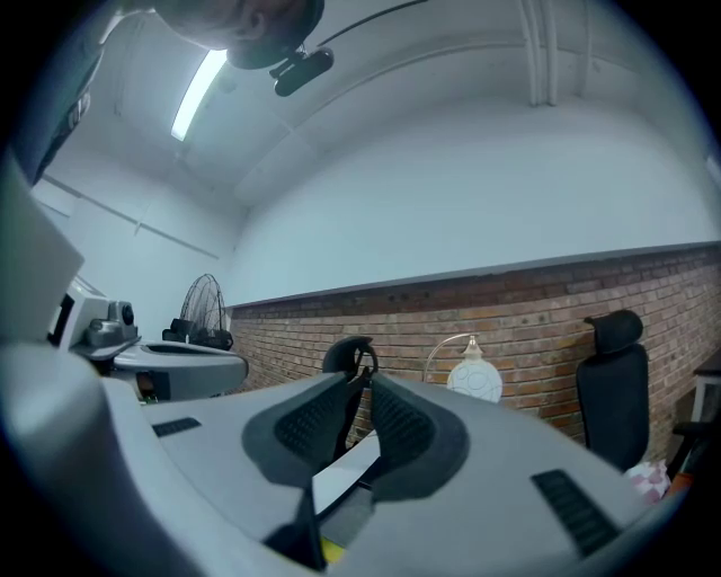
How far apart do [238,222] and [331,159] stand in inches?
75.60

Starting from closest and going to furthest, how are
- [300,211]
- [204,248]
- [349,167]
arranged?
[349,167] → [300,211] → [204,248]

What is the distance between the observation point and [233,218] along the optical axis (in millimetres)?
2275

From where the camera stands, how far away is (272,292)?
1.348 m

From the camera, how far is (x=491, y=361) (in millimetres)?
618

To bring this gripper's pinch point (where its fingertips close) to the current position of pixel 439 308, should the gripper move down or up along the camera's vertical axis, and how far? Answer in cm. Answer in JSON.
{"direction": "down", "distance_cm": 4.1}

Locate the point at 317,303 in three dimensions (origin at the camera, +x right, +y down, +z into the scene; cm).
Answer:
(-32.5, 10.6, 122.1)

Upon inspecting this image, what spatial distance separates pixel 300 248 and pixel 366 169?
0.835 metres

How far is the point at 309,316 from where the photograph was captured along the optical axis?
1.229m

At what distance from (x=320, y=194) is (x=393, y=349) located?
1418 millimetres

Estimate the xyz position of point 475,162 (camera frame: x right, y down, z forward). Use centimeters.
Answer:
(68.4, -75.6, 76.0)

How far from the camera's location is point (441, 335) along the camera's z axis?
765 mm

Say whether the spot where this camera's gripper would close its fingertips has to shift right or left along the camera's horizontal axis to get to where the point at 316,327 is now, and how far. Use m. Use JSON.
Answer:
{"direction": "left", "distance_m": 0.314}

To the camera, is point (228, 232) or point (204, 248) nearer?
point (204, 248)

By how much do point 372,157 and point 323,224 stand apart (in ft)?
2.382

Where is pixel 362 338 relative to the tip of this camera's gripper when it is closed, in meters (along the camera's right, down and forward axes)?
(0.010, 0.126, 0.497)

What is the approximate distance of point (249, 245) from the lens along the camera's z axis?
1.957 metres

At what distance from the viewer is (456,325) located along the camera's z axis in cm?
74.1

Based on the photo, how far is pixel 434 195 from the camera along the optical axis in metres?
0.846

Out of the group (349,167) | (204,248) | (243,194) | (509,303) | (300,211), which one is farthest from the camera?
(243,194)

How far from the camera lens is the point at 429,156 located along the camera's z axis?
937mm

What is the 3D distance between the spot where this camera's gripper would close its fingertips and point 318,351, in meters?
1.097

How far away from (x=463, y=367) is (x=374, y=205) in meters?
1.020

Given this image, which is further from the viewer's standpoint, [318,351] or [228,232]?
[228,232]

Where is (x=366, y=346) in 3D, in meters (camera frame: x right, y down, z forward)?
(0.021, 0.223, 0.641)

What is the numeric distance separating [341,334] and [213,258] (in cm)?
235.8

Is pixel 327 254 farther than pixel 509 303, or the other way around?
pixel 327 254
